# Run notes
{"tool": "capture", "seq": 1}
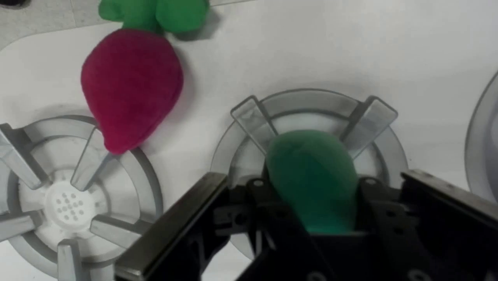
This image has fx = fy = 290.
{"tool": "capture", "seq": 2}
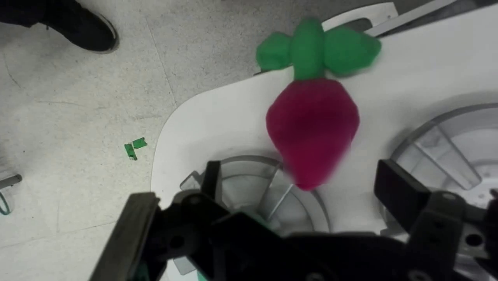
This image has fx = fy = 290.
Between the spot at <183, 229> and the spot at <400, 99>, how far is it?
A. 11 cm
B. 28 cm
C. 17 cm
C. 17 cm
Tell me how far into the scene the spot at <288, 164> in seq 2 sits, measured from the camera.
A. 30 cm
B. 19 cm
B. 19 cm
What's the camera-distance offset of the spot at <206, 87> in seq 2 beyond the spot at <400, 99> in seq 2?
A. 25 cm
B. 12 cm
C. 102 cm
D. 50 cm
D. 50 cm
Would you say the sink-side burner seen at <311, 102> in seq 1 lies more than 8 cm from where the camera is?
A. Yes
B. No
A. Yes
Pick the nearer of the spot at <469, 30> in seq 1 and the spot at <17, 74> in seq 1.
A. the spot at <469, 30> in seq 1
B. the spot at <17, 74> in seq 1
A. the spot at <469, 30> in seq 1
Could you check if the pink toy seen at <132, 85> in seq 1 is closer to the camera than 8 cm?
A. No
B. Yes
A. No
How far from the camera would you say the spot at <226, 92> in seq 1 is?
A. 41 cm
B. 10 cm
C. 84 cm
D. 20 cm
D. 20 cm
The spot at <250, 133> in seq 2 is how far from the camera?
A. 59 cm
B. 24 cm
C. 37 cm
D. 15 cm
B. 24 cm
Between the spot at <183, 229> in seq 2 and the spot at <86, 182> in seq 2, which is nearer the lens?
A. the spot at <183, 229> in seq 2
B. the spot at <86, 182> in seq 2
A. the spot at <183, 229> in seq 2
